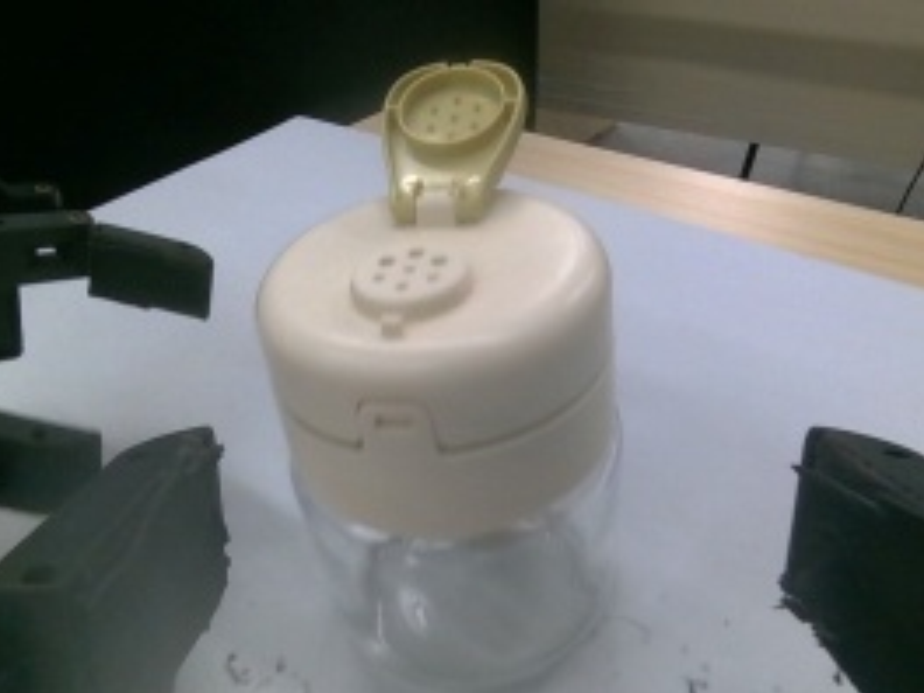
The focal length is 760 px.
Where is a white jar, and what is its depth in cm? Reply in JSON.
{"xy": [432, 320], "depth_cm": 14.8}
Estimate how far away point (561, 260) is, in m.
0.154
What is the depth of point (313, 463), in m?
0.170
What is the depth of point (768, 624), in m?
0.215
